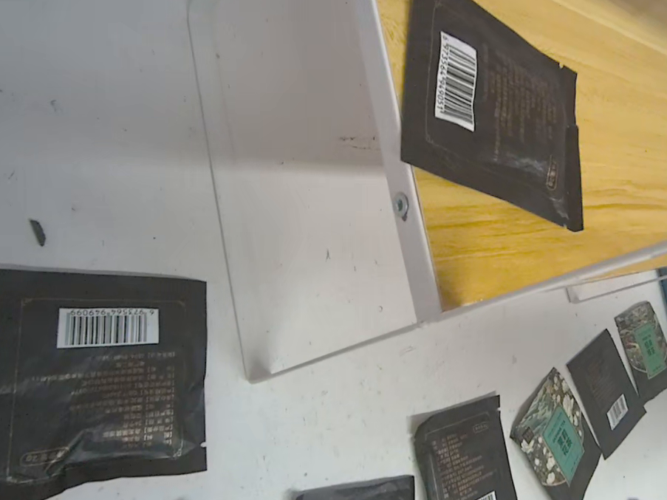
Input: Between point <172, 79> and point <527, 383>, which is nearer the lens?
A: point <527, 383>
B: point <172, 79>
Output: B
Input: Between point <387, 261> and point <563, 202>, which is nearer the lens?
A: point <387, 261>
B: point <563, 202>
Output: B
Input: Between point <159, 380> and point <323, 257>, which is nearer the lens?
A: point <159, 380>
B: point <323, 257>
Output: A
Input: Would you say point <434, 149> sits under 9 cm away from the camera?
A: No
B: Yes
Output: A
